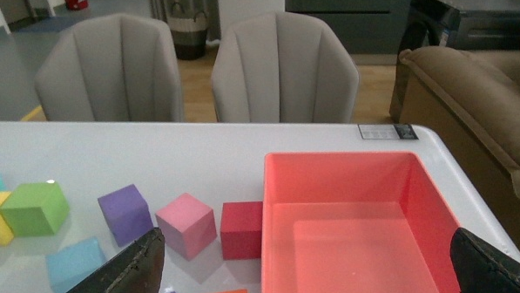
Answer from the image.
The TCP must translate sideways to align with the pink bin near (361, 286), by 11 cm right.
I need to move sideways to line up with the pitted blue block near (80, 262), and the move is 26 cm left.
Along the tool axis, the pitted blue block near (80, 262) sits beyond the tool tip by 23 cm.
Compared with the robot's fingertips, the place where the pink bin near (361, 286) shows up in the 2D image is lower.
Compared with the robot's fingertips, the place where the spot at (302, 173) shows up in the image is higher.
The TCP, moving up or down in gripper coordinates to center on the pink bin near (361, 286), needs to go 33 cm down.
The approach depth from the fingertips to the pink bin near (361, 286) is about 26 cm.
